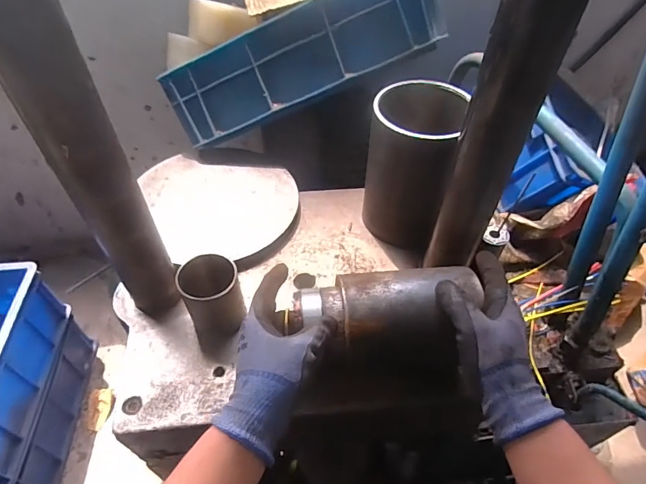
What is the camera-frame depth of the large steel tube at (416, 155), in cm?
59.5
